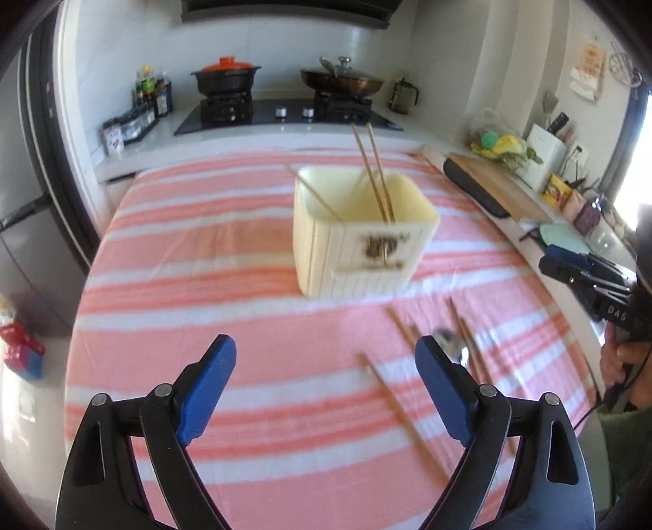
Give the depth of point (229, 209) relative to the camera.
42.0 centimetres
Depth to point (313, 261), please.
27.2 centimetres
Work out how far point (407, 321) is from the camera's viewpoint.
31.6 centimetres
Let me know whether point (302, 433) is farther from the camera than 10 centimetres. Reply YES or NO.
YES
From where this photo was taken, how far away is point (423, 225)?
25.4 centimetres
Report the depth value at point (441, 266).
39.1 centimetres
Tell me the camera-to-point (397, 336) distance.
29.8 centimetres
